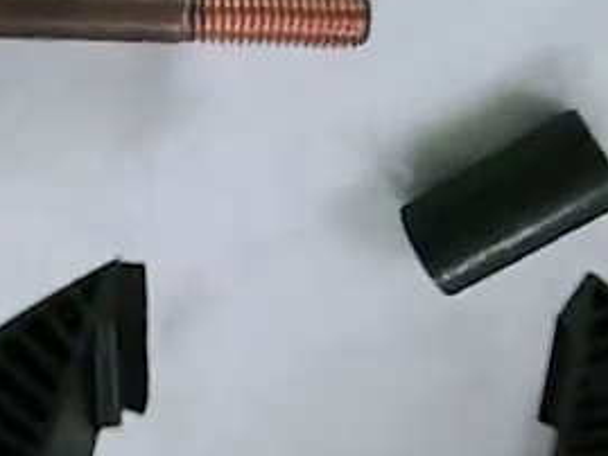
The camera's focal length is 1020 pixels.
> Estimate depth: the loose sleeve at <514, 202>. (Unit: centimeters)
Approx. 16.9 centimeters
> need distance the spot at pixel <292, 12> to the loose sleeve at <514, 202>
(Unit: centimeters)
Approx. 4.8 centimeters
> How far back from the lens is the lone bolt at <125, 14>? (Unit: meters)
Approx. 0.151 meters
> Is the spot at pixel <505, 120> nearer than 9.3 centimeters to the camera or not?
No
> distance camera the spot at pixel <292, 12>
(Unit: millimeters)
Approx. 155 millimeters
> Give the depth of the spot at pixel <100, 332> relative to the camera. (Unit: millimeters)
Approx. 118 millimeters
